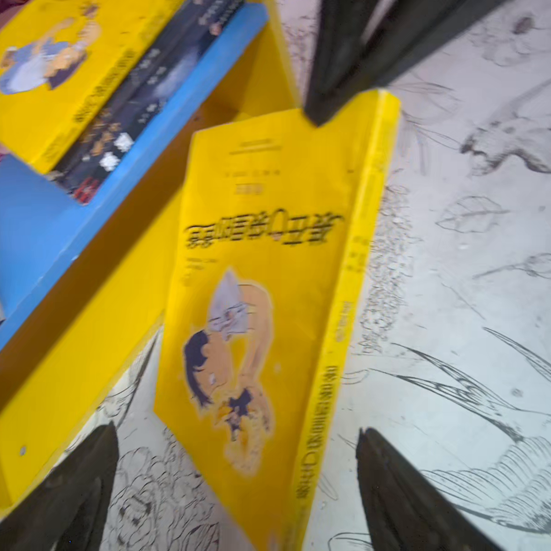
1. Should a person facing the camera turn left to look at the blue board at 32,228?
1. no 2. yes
1.
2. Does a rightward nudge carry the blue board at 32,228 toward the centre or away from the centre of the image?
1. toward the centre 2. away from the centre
1.
